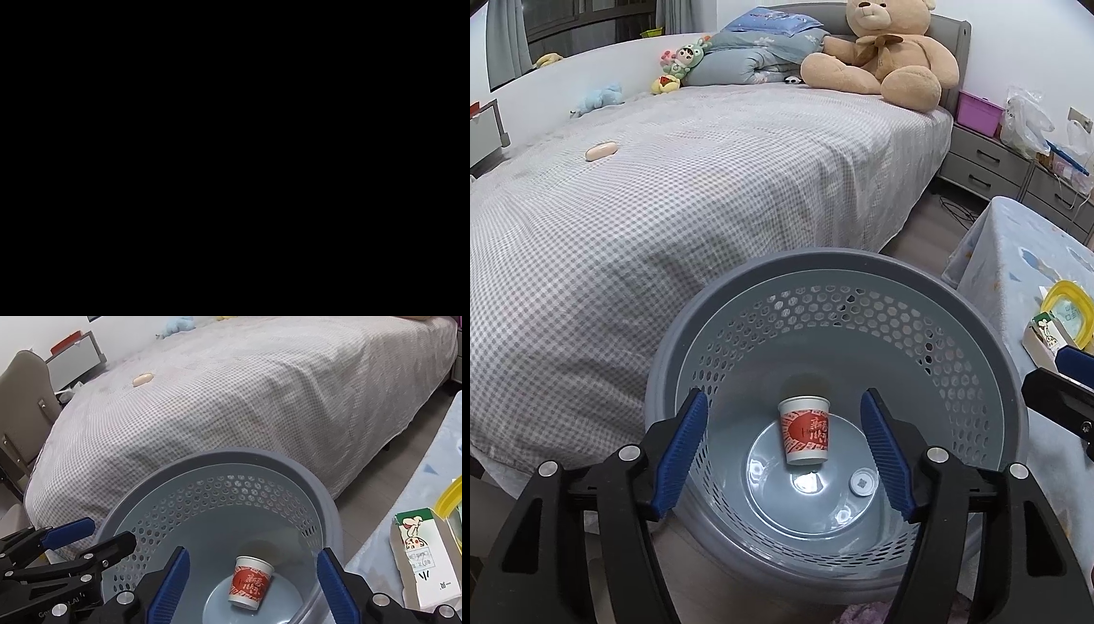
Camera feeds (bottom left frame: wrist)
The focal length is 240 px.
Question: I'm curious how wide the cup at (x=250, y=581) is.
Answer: It's about 6.3 cm across.

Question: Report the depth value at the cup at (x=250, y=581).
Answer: It's 38.1 cm away.

